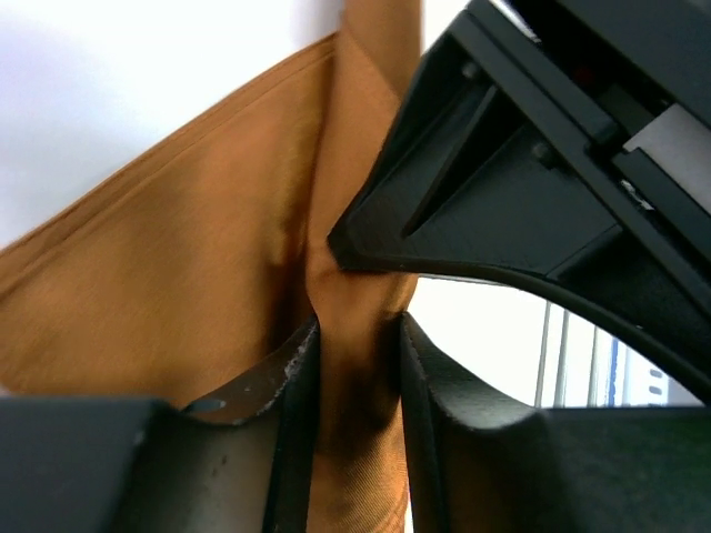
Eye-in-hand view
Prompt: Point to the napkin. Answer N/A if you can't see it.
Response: x=190, y=268

